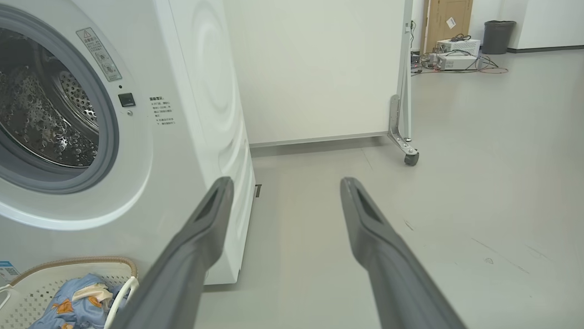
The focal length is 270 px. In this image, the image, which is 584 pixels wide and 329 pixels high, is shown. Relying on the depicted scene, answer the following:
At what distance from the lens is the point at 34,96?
55.0cm

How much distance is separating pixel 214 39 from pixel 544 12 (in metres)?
3.00

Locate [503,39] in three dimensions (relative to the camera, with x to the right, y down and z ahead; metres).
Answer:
(1.927, -1.135, 2.519)

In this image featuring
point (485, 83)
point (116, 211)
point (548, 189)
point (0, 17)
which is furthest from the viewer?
point (485, 83)

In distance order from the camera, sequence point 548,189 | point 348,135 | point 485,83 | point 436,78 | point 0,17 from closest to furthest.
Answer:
point 0,17, point 548,189, point 348,135, point 485,83, point 436,78

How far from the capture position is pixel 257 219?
830mm

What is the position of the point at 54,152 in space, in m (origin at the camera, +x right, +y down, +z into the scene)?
(-0.504, -0.025, 0.542)

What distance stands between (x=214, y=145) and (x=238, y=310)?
1.153 feet

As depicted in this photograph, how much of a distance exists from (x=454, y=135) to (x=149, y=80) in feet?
4.00

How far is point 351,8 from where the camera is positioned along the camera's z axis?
2.864 ft

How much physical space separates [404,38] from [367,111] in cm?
27.7

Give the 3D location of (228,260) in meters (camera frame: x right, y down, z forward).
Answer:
(-0.132, 0.199, 0.570)

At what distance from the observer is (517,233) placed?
70.8cm

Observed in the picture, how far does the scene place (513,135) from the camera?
3.785ft

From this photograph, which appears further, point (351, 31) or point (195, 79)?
point (351, 31)

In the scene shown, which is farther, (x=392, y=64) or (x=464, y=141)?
(x=464, y=141)

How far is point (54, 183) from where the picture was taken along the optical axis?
0.48 meters

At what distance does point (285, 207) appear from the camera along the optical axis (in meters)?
0.87

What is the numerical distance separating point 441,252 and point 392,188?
273 mm

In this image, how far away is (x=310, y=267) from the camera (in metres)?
0.67

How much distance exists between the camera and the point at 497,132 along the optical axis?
3.916 ft

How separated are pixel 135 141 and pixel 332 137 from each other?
0.82m

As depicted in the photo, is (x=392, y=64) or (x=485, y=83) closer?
(x=392, y=64)
